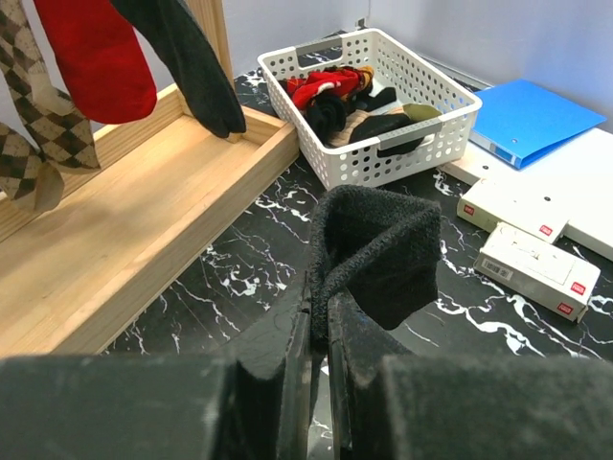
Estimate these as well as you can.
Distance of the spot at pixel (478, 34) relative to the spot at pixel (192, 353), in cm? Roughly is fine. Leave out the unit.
71
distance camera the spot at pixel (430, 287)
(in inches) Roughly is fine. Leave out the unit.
6
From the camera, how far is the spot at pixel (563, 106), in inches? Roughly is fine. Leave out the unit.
25
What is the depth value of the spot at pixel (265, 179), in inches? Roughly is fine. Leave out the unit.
22
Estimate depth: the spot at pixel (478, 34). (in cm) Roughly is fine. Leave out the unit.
73
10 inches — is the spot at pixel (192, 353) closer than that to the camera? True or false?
false
